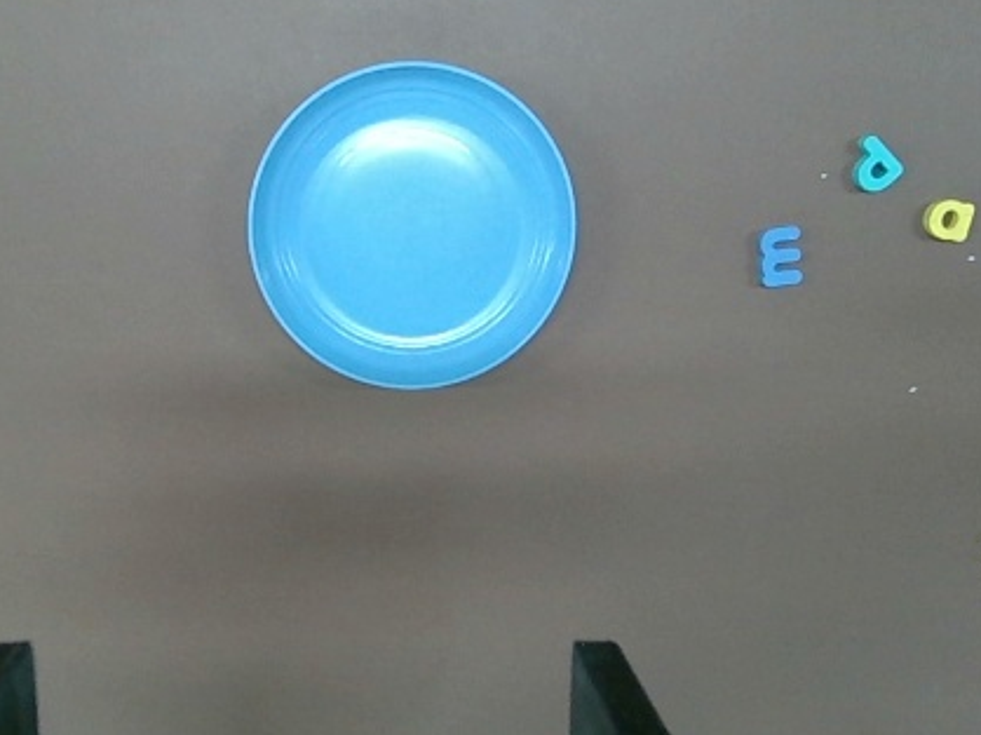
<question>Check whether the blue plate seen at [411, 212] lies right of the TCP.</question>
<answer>Yes</answer>
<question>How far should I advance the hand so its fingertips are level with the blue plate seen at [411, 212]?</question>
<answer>Roughly 411 mm</answer>
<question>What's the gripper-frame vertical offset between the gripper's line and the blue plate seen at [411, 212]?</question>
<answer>Up by 92 mm</answer>
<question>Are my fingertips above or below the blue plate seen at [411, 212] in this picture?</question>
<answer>Below</answer>
